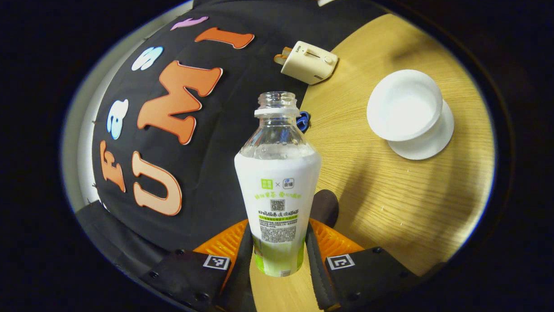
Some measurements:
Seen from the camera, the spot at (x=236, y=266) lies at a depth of six centimetres.
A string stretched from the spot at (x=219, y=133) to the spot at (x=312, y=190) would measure forty-seven centimetres.
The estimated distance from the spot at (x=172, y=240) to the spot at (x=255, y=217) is seventy-three centimetres.
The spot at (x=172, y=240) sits forty-four centimetres from the camera.
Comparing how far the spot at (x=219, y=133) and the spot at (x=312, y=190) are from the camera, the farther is the spot at (x=219, y=133).
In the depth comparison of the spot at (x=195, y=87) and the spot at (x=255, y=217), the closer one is the spot at (x=255, y=217).
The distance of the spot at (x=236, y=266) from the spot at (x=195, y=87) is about fifty-eight centimetres.
